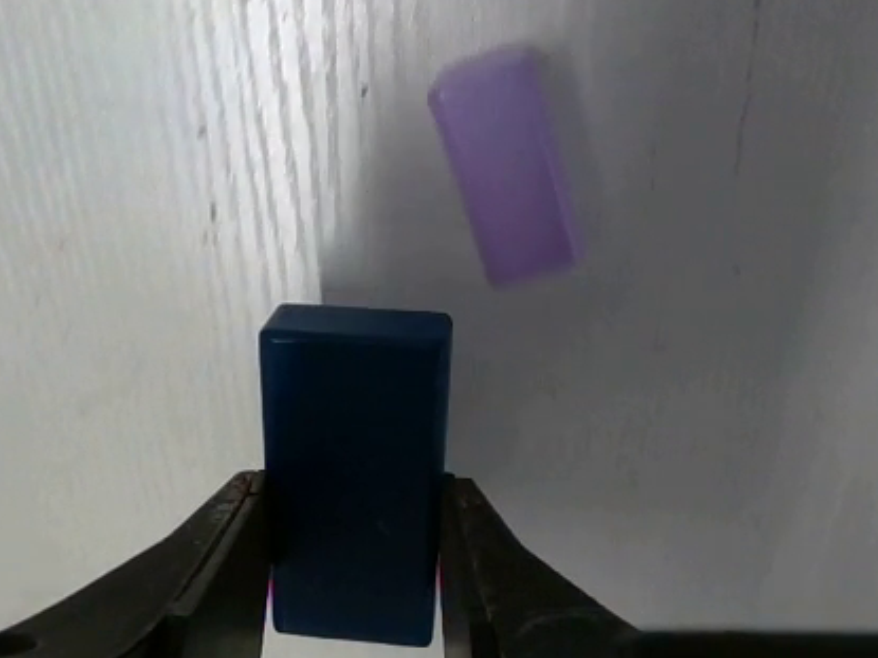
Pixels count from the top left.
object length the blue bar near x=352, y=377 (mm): 60
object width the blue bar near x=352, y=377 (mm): 30
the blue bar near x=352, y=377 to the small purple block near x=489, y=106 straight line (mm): 45
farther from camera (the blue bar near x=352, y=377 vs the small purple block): blue bar
